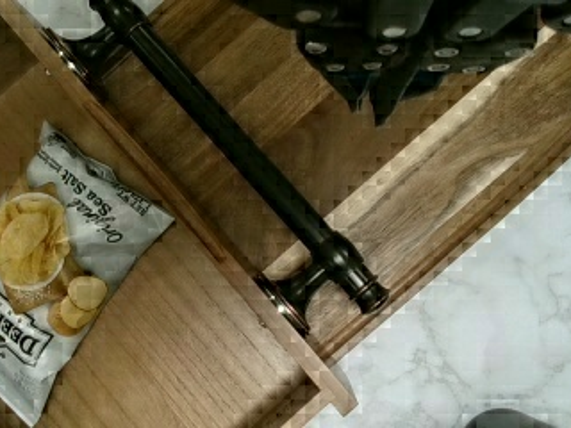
Estimate depth: the black bar handle seen at (234, 152).
1. 19.0 centimeters
2. 26.9 centimeters
3. 53.6 centimeters
4. 37.9 centimeters
-> 4. 37.9 centimeters
what is distance of pixel (273, 57) to the camera
1. 18.3 centimeters
2. 45.8 centimeters
3. 28.9 centimeters
4. 72.3 centimeters
-> 2. 45.8 centimeters
The drawer seen at (172, 330) is how far from the camera?
1. 22.4 centimeters
2. 77.7 centimeters
3. 144.7 centimeters
4. 41.7 centimeters
-> 4. 41.7 centimeters
How far away does the dark wooden tray seen at (502, 134) sit from the point where this was shot?
1. 44.3 centimeters
2. 79.7 centimeters
-> 1. 44.3 centimeters
Depth-wise, which is further back, pixel (20, 27) or pixel (320, 170)?
1. pixel (20, 27)
2. pixel (320, 170)
-> 2. pixel (320, 170)
